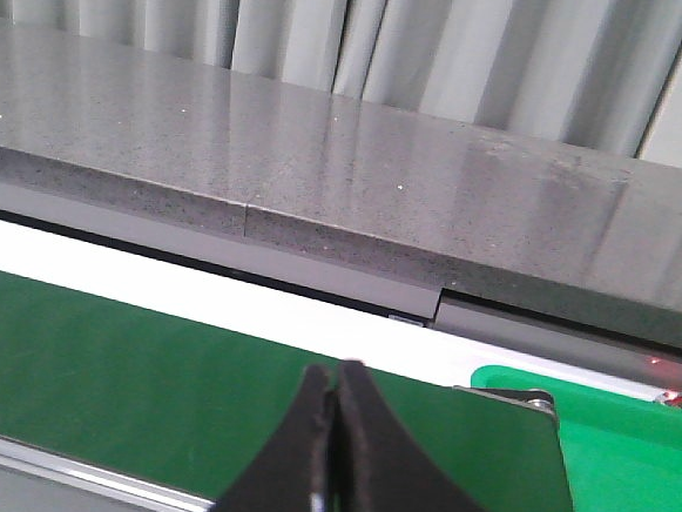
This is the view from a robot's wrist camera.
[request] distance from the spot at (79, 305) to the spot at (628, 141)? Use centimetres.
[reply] 99.8 centimetres.
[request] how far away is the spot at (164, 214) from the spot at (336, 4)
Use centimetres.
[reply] 61.3 centimetres.
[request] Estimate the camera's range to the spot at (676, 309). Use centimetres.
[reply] 56.6 centimetres.
